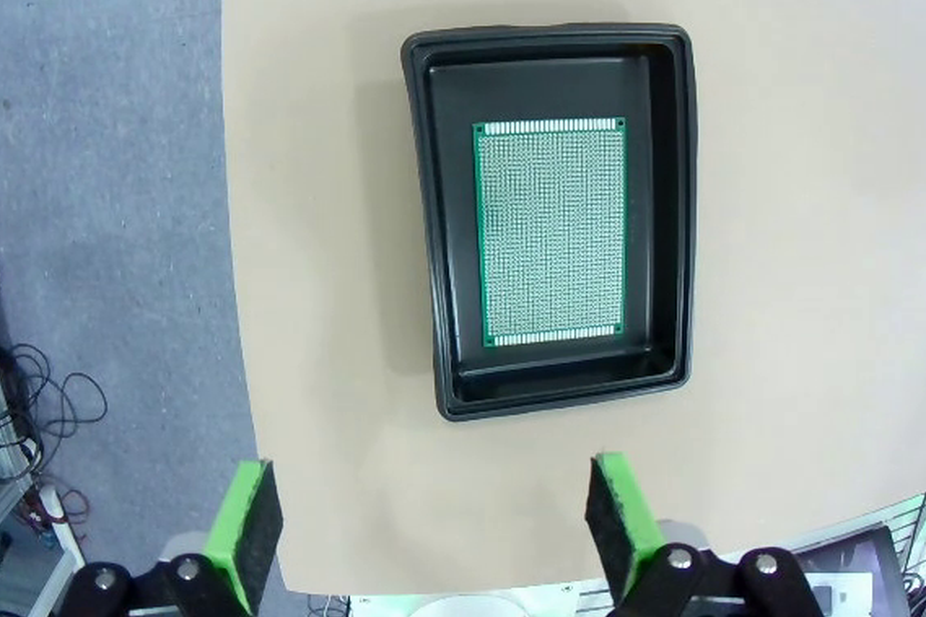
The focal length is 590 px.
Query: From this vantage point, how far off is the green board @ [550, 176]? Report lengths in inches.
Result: It's 11.5 in away.
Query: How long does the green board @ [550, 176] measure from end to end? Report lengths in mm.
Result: Estimated 118 mm.
